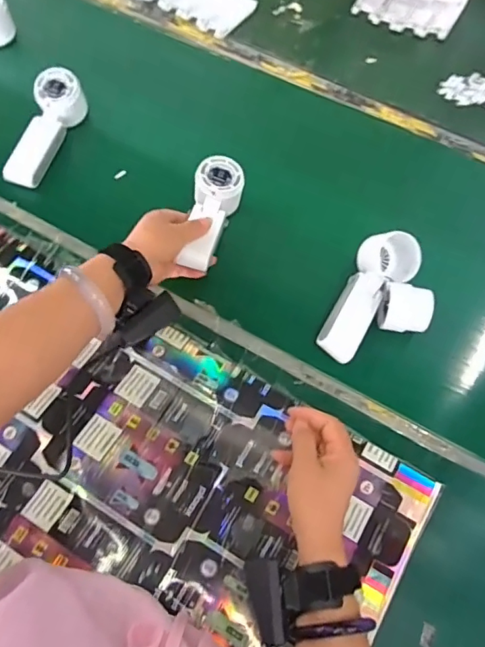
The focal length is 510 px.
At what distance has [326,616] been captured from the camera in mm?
404

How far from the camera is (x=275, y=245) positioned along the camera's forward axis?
3.792ft

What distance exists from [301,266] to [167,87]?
0.458m

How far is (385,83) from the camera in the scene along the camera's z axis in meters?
0.790

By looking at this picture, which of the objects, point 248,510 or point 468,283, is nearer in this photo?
point 248,510

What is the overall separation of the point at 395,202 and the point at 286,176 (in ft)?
0.757

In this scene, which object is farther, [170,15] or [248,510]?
[170,15]

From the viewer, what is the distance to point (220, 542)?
478mm

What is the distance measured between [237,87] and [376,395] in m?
0.699

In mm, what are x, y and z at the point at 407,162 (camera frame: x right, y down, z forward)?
(325, -313, 1044)

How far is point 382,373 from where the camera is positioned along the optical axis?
3.798 ft

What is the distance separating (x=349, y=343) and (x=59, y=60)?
0.696 m

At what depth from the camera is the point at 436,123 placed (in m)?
0.755

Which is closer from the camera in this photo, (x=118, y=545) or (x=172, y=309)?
(x=118, y=545)

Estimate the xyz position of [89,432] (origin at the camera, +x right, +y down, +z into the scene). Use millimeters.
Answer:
(-157, 112, 517)

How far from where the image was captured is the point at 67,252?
61.8 cm

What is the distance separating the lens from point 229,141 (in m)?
1.052

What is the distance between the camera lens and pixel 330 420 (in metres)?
0.490

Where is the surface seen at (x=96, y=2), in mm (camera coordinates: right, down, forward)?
(-234, -510, 854)

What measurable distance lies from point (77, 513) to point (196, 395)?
16.4cm

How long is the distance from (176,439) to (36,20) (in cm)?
73.2

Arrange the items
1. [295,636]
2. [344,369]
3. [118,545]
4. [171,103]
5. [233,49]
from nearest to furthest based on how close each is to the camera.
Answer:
[295,636] < [118,545] < [233,49] < [171,103] < [344,369]

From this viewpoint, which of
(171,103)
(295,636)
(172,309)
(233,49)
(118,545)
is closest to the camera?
(295,636)
